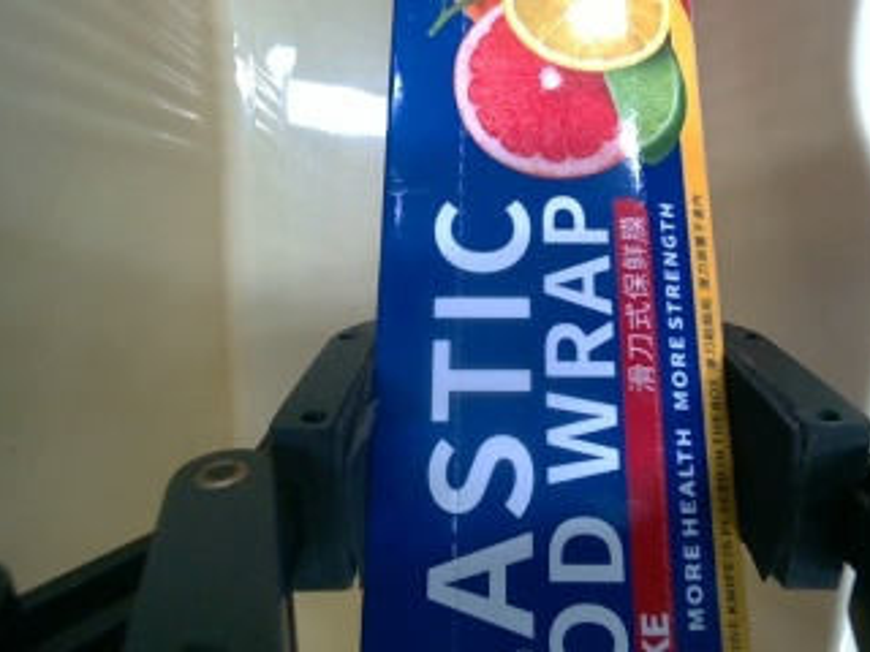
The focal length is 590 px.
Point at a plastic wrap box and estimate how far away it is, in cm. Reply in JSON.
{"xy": [547, 408], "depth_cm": 8.5}
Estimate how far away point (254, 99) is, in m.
0.216
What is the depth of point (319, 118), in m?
0.222
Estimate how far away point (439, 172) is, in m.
0.092
